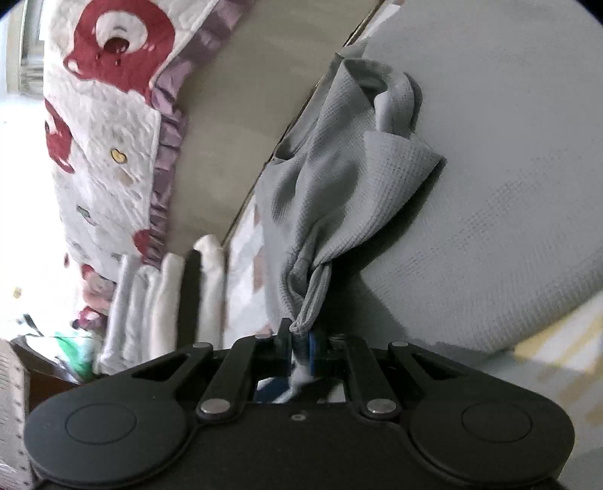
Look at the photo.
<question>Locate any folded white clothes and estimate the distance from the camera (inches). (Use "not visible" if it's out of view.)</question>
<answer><158, 302>, 20.3 inches</answer>
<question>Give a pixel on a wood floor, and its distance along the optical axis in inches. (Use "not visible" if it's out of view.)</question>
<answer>not visible</answer>
